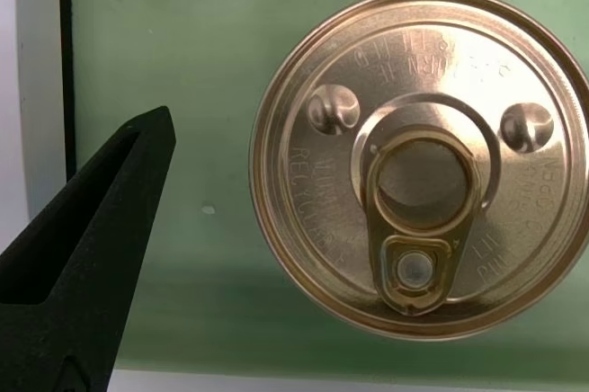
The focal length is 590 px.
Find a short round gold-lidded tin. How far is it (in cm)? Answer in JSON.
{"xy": [430, 142], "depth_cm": 10.8}
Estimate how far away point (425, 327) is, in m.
0.114
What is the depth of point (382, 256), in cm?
11.1
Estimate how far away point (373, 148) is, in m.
0.109
